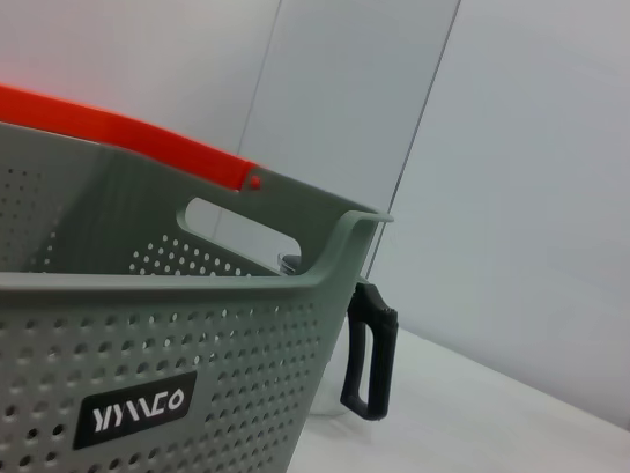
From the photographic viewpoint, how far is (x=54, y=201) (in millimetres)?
504

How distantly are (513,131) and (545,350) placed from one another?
0.290 m

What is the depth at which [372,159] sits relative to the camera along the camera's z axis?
89.5 centimetres

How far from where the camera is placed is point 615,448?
2.497 ft

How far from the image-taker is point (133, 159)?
52.5 centimetres

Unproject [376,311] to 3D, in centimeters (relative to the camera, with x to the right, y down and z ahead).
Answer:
(4.9, 6.0, 55.8)

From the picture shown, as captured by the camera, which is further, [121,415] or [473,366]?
[473,366]

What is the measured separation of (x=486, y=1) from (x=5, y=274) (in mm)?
853

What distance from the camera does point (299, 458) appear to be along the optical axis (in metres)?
0.510

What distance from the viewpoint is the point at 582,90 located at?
88.8 centimetres

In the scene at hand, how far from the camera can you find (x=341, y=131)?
81.3 cm

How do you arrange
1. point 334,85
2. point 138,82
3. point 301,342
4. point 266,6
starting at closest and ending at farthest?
point 301,342 → point 138,82 → point 266,6 → point 334,85

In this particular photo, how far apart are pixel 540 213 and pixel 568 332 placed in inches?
6.18

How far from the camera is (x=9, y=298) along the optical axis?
8.51 inches

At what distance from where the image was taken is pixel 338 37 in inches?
29.52

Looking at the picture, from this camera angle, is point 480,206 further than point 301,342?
Yes

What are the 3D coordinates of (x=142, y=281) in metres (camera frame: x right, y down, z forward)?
(-0.062, 0.016, 0.252)

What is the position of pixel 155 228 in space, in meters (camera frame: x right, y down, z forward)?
(-0.118, -0.006, 0.523)

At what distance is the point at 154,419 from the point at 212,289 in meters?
0.059

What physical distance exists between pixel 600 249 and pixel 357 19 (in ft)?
1.362

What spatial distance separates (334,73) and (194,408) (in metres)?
0.526

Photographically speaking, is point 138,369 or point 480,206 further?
point 480,206

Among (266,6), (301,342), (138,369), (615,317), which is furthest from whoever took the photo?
(615,317)
